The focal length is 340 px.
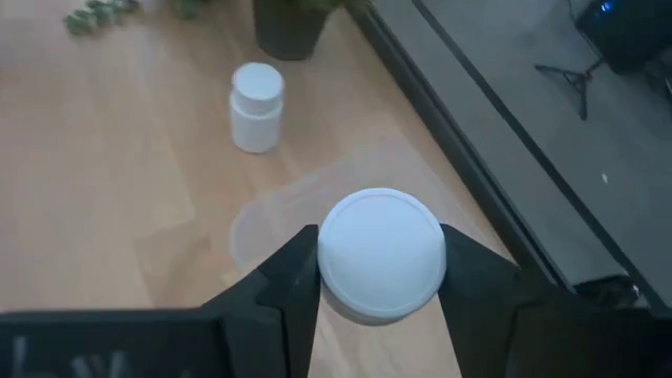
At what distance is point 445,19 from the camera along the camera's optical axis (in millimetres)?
1955

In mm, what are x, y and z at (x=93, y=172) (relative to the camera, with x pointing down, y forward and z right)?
(-13, 259, -185)

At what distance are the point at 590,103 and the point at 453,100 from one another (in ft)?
2.981

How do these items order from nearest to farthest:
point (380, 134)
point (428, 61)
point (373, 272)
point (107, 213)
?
1. point (373, 272)
2. point (107, 213)
3. point (380, 134)
4. point (428, 61)

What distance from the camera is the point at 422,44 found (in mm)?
1819

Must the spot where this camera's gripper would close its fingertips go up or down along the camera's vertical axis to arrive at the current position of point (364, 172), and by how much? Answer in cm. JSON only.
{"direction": "up", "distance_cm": 3.4}

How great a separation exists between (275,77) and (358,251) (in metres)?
0.196

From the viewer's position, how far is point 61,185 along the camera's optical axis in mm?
249

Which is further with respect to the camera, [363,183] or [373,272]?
[363,183]

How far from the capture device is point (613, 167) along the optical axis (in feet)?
5.727

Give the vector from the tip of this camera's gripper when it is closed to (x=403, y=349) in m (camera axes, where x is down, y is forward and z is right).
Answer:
(0.103, 0.150, 0.041)

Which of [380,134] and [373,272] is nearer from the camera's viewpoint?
[373,272]

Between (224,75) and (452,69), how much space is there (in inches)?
66.91

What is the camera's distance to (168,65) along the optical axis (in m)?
0.317

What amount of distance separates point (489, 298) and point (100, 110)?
32.5 cm

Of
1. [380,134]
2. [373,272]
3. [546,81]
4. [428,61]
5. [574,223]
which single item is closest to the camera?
[373,272]

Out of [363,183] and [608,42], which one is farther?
[608,42]

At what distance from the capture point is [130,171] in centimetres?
26.6

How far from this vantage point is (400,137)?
35.1 cm

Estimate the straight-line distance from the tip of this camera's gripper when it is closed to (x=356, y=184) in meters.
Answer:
0.206

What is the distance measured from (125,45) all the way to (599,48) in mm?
2767

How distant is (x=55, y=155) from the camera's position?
257 millimetres

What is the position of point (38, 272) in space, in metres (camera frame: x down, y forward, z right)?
(0.055, 0.223, -0.196)

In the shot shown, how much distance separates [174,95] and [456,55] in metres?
1.843

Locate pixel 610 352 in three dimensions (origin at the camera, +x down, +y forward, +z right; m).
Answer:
(0.019, 0.039, 0.032)

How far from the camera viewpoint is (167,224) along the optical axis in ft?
0.842

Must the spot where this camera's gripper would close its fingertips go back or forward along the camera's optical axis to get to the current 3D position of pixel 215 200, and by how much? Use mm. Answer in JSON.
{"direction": "forward", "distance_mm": 165}
